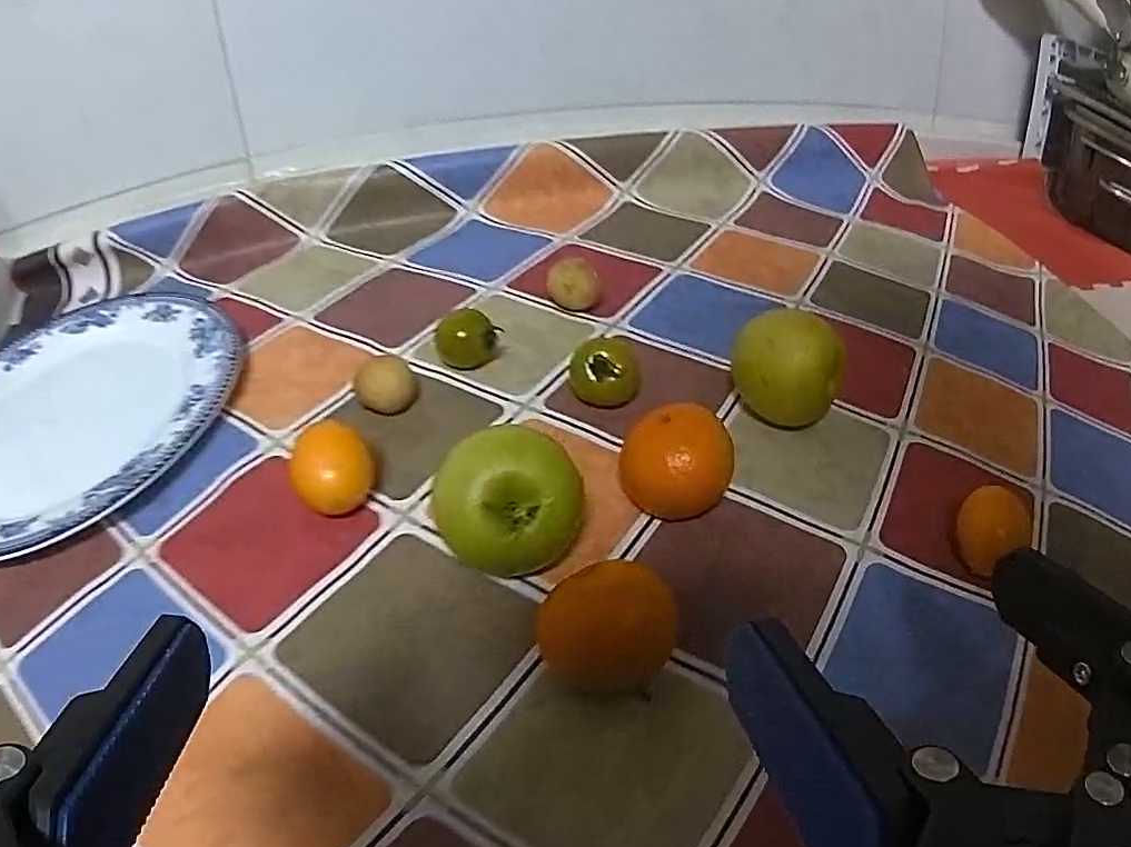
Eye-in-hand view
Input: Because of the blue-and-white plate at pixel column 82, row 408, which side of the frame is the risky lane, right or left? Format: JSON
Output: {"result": "left"}
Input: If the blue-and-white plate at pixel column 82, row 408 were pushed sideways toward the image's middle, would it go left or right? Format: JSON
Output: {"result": "right"}
